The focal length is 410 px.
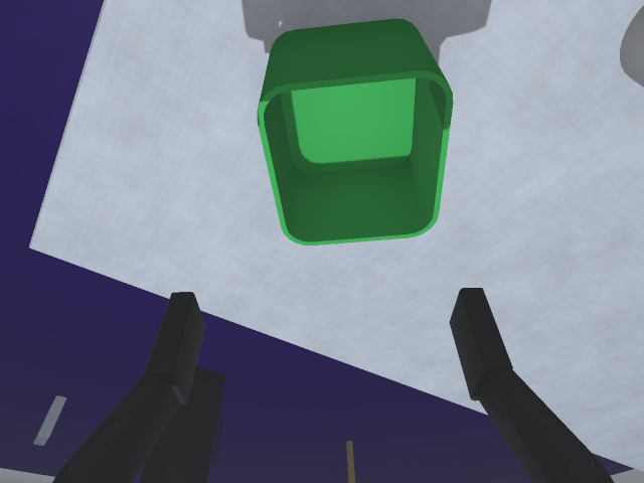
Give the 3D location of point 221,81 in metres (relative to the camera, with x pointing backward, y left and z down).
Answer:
(-0.298, 0.073, -0.117)

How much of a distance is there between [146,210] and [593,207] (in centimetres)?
41.8

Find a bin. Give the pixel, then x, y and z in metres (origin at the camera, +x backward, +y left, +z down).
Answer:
(354, 132), at (-0.325, -0.026, -0.086)

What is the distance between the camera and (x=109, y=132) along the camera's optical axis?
325 millimetres

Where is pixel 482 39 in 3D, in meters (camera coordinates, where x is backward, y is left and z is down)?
(-0.281, -0.110, -0.138)

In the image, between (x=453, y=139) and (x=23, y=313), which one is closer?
(x=453, y=139)

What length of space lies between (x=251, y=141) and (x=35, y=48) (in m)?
1.180

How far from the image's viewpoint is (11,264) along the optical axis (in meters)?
1.730

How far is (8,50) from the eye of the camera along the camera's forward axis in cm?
113.8

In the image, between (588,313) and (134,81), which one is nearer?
(134,81)

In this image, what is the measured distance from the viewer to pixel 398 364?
1.905 feet

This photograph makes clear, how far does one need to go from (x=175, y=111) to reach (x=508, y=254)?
34.6cm

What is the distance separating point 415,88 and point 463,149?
0.239 feet

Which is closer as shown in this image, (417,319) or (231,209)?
(231,209)

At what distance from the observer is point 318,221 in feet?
0.999

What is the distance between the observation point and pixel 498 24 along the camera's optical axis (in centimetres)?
27.4

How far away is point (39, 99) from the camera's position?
1235 millimetres

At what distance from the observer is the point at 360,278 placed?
0.451 meters
